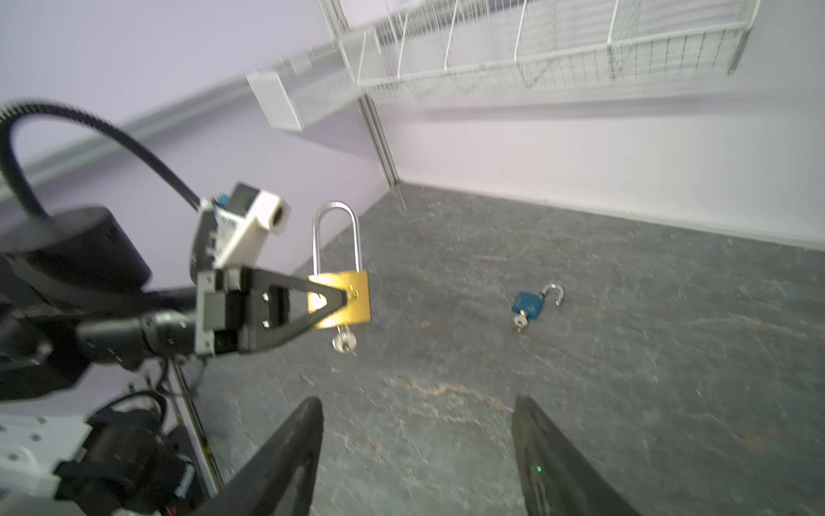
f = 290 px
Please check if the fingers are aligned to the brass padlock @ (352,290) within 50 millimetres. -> No.
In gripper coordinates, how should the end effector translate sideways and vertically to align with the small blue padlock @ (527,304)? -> Shift 17.7 centimetres right and 18.9 centimetres down.
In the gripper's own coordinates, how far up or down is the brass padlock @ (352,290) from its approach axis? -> Shift 6.7 centimetres down.
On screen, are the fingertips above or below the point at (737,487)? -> The fingertips appear above the point at (737,487) in the image.
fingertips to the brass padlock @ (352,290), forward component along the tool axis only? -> About 16.3 centimetres.
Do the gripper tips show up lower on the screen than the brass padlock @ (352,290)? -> Yes.
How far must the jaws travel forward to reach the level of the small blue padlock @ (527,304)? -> Approx. 30.2 centimetres.
